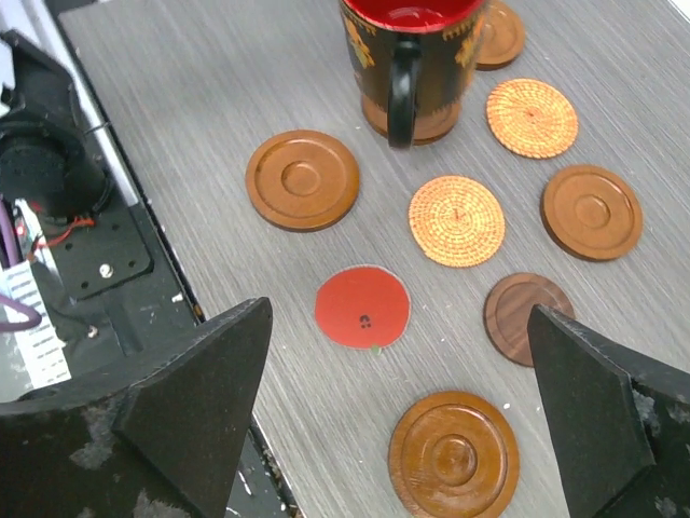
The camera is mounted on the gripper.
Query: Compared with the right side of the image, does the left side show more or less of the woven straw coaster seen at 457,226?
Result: less
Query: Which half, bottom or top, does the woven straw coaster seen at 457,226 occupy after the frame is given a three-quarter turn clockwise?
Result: top
